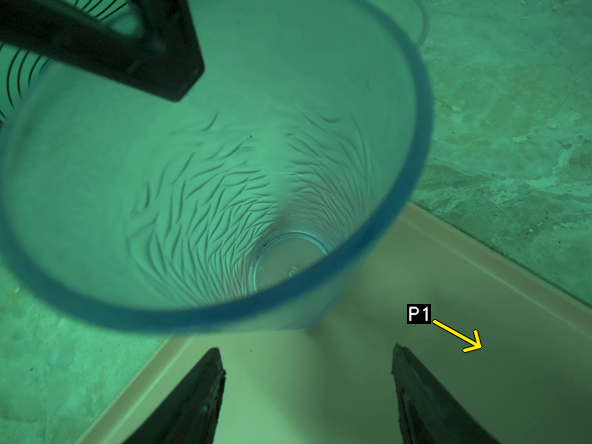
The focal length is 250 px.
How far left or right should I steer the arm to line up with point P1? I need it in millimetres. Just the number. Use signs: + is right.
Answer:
+104
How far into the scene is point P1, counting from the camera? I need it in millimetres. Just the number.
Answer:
146
